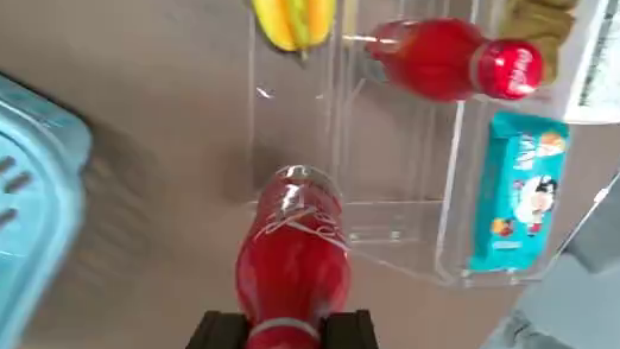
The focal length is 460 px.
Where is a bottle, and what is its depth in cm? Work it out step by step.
Location: (441, 59)
Edges: (453, 19), (453, 100)
Size in pixels = 100 − 19 = 81 px
True size ≈ 4.6 cm
Depth = focal length × true size / size in pixels = 460 × 4.6 / 81 = 26.1 cm
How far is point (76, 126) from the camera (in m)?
0.421
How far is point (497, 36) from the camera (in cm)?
29.7
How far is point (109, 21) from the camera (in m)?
0.407
